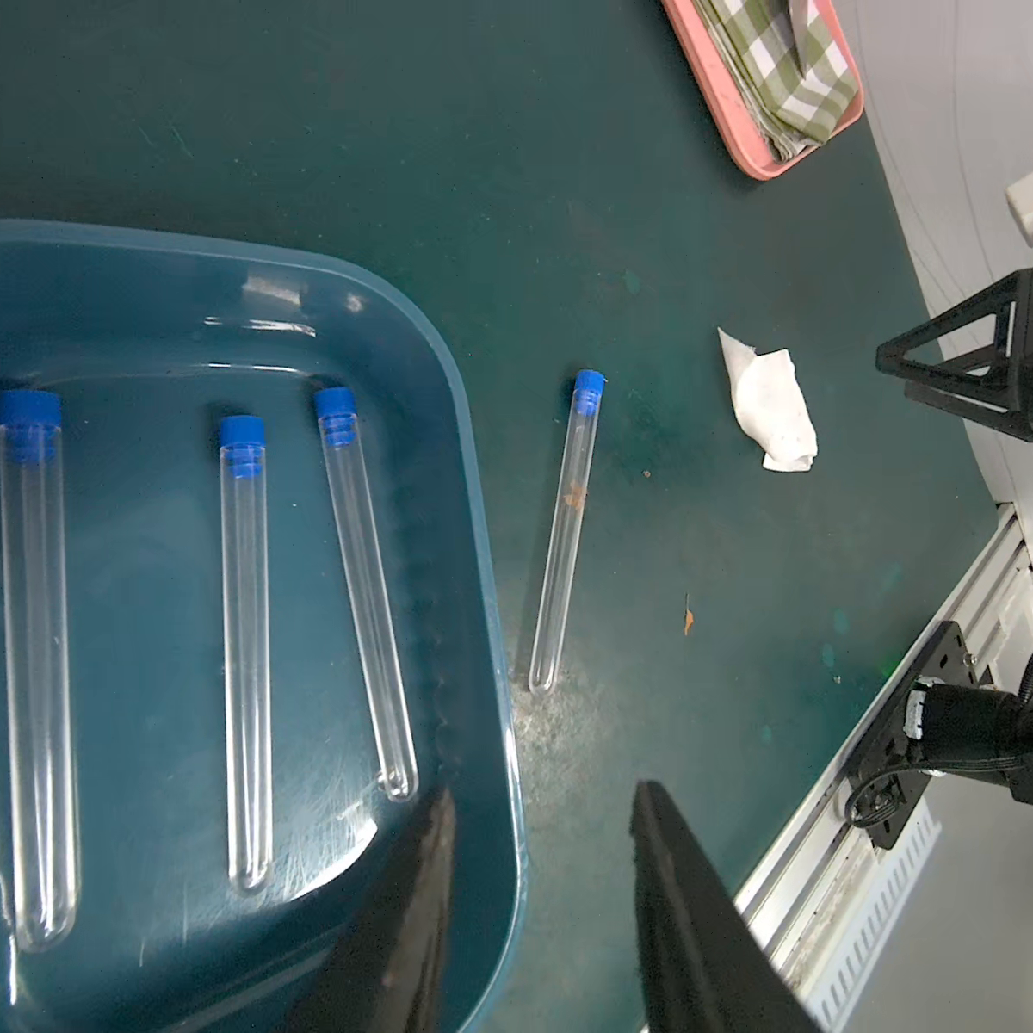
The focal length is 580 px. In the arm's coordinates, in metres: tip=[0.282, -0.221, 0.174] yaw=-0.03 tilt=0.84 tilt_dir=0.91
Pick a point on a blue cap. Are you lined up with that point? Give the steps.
Blue cap: pixel (27, 406)
Where the gripper would land if lowered vertically: (319, 698)
Gap right in the image ≈ -0.096 m
Gap up in the image ≈ 0.090 m
Image right, in the arm's axes = (cos(yaw), sin(yaw)) = (cos(-0.03), sin(-0.03)) = (1.000, -0.030)
Image up, in the arm's axes = (-sin(yaw), cos(yaw)) = (0.030, 1.000)
Move = gap right × image right + gap up × image up = -0.096 × (1.000, -0.030) + 0.090 × (0.030, 1.000) = (-0.093, 0.093) m
Goal = tip + move = (0.282, -0.221) + (-0.093, 0.093) = (0.189, -0.128) m
Distance to move = √((-0.093)² + 0.093²) = 0.132 m
Lined up (within 0.02 m)? 0.132 ≥ 0.02, so no
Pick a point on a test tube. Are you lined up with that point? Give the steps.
Test tube: pixel (589, 381)
Where the gripper would land if lowered vertically: (319, 698)
Gap right in the image ≈ 0.126 m
Gap up in the image ≈ 0.144 m
Image right, in the arm's axes = (cos(yaw), sin(yaw)) = (cos(-0.03), sin(-0.03)) = (1.000, -0.030)
Image up, in the arm's axes = (-sin(yaw), cos(yaw)) = (0.030, 1.000)
Move = gap right × image right + gap up × image up = 0.126 × (1.000, -0.030) + 0.144 × (0.030, 1.000) = (0.130, 0.140) m
Goal = tip + move = (0.282, -0.221) + (0.130, 0.140) = (0.412, -0.081) m
Distance to move = √(0.130² + 0.140²) = 0.191 m
Lined up (within 0.02 m)? 0.191 ≥ 0.02, so no
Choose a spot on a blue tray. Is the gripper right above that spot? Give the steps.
Blue tray: pixel (176, 331)
Where the gripper would land if lowered vertically: (319, 698)
Gap right in the image ≈ -0.060 m
Gap up in the image ≈ 0.121 m
Image right, in the arm's axes = (cos(yaw), sin(yaw)) = (cos(-0.03), sin(-0.03)) = (1.000, -0.030)
Image up, in the arm's axes = (-sin(yaw), cos(yaw)) = (0.030, 1.000)
Move = gap right × image right + gap up × image up = -0.060 × (1.000, -0.030) + 0.121 × (0.030, 1.000) = (-0.056, 0.123) m
Goal = tip + move = (0.282, -0.221) + (-0.056, 0.123) = (0.226, -0.098) m
Distance to move = √((-0.056)² + 0.123²) = 0.135 m
Lined up (within 0.02 m)? 0.135 ≥ 0.02, so no
